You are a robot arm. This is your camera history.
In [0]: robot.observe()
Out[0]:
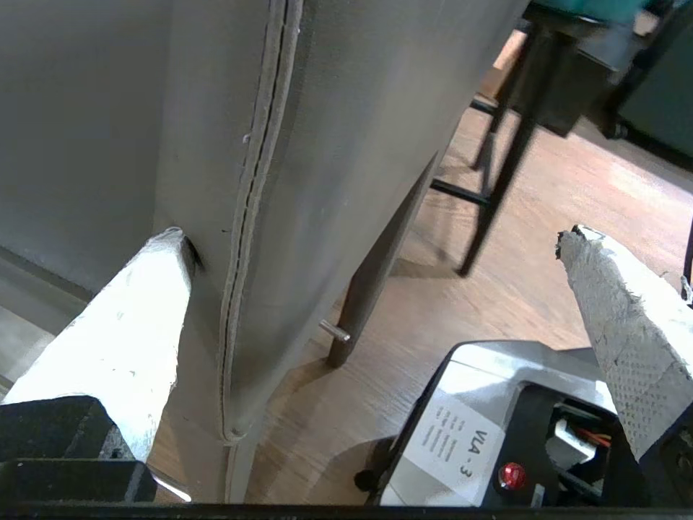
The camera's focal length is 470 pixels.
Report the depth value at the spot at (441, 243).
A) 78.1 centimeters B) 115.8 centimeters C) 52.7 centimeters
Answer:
B
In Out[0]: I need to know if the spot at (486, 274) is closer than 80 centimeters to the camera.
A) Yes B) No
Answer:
B
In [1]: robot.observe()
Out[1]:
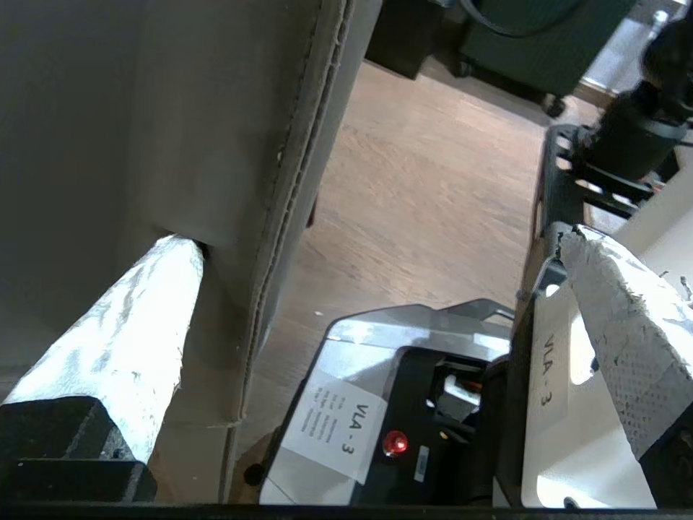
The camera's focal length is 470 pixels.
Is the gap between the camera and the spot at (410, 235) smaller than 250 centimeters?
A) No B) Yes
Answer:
B
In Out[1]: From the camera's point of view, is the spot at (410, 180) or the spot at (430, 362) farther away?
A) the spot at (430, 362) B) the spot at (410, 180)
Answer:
B
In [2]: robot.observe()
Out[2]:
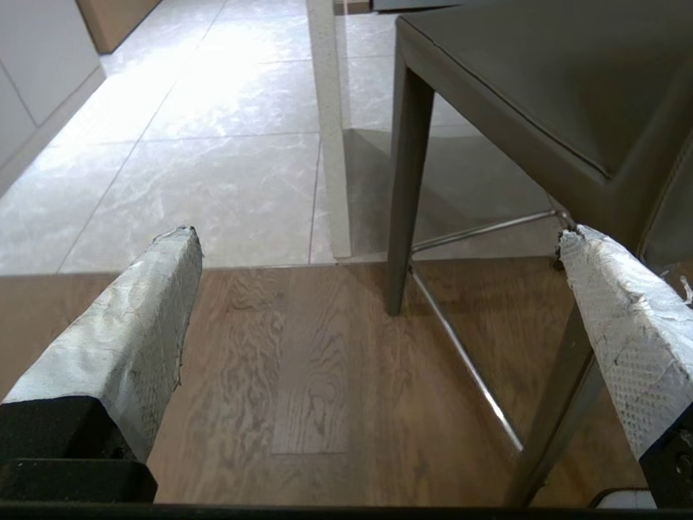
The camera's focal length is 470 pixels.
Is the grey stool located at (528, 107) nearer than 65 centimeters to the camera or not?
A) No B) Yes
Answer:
B
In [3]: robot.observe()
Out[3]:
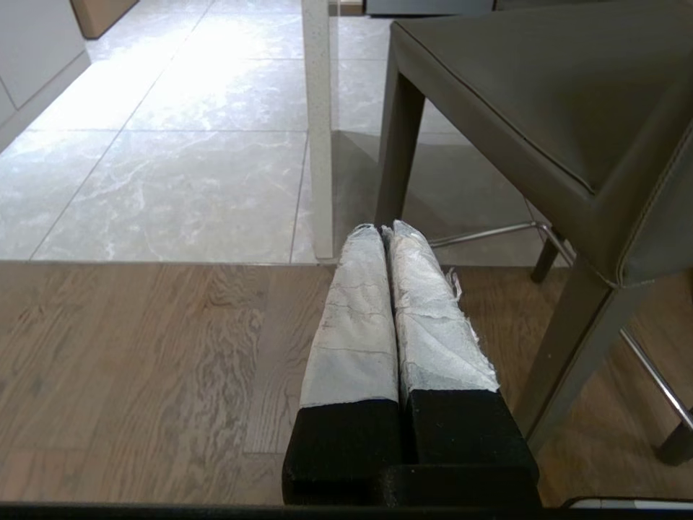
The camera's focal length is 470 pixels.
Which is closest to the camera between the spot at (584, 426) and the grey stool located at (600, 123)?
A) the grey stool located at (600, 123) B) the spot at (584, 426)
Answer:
A
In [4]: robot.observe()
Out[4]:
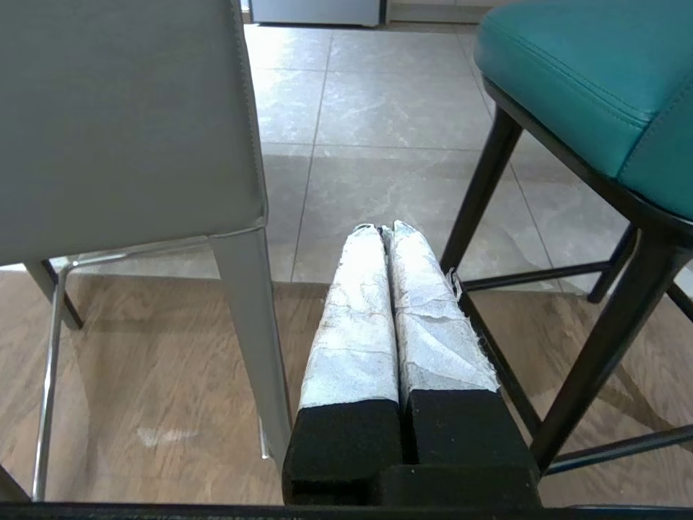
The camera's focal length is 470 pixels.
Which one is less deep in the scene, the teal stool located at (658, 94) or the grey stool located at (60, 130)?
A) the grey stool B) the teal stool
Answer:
A
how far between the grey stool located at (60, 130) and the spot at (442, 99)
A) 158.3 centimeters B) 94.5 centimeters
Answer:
A
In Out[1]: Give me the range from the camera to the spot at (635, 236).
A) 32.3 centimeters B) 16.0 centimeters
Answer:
A
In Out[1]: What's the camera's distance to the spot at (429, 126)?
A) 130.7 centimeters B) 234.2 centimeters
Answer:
A
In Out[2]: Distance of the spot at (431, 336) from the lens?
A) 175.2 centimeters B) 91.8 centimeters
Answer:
B
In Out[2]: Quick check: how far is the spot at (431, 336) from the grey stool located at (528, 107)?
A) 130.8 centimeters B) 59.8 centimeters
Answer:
B
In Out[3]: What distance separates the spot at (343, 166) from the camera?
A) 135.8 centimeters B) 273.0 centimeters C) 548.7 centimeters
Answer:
A
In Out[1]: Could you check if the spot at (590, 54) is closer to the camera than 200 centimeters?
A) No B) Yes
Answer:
B
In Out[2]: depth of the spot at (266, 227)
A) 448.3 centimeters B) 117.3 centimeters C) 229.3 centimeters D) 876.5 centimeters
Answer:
B
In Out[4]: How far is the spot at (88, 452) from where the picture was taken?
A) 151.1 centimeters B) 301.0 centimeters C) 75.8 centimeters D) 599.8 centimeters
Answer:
C
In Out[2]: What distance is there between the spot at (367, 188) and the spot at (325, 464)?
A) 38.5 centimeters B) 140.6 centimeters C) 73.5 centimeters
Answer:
C
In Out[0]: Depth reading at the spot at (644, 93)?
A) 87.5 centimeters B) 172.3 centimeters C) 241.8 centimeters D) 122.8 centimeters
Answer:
D
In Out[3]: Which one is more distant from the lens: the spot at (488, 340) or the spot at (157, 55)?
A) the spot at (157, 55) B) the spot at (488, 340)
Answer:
A
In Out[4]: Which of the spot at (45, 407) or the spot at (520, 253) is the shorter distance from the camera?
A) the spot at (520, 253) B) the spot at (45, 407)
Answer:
B
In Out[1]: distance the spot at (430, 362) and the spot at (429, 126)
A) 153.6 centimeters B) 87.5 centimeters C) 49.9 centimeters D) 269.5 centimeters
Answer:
B
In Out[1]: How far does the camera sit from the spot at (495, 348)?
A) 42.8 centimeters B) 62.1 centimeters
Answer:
B
